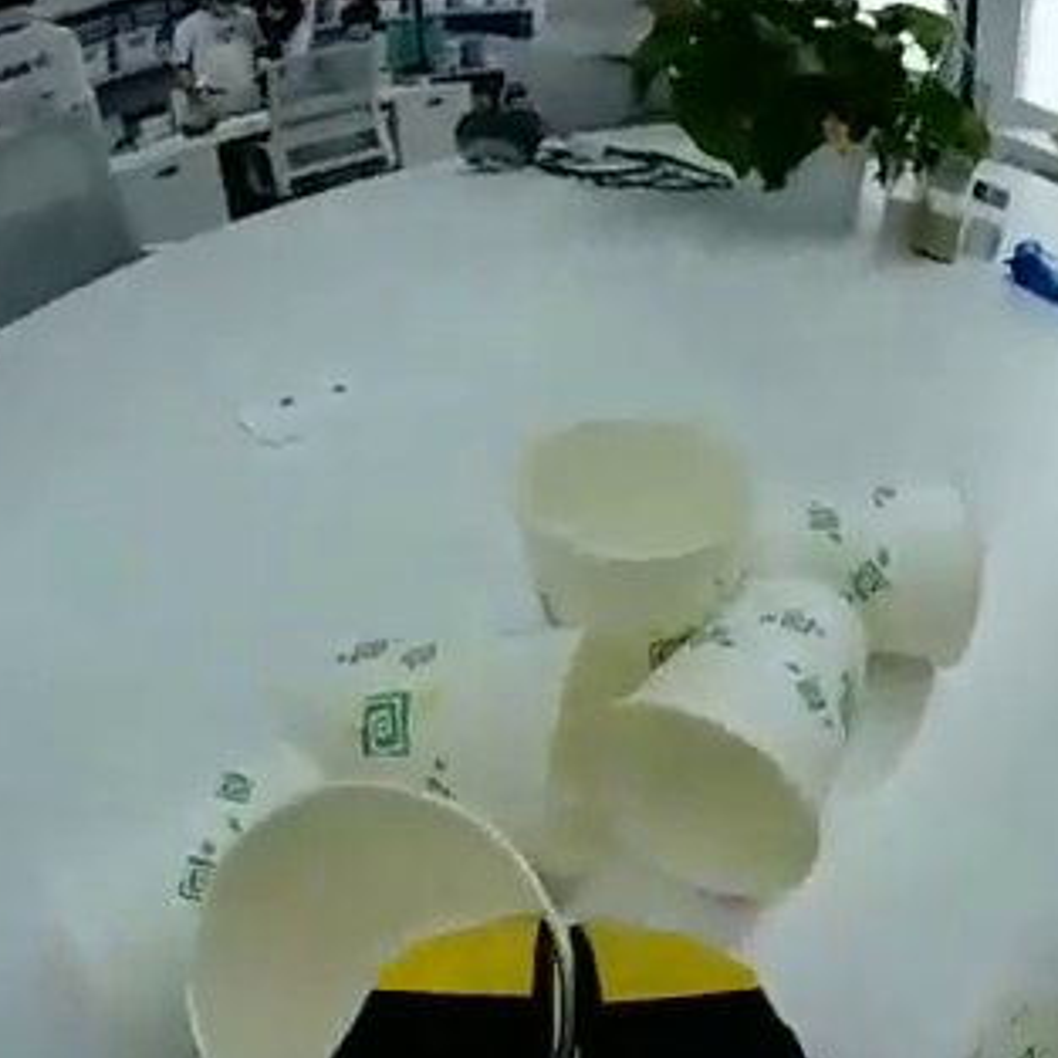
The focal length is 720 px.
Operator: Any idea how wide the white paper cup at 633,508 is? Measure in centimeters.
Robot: The white paper cup at 633,508: about 6.4 centimeters.
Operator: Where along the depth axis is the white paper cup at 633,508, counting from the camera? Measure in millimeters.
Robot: Estimated at 204 millimeters.
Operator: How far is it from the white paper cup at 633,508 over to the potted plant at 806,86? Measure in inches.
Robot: 23.6 inches
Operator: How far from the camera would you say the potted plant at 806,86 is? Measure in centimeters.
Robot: The camera is 53.0 centimeters from the potted plant at 806,86.
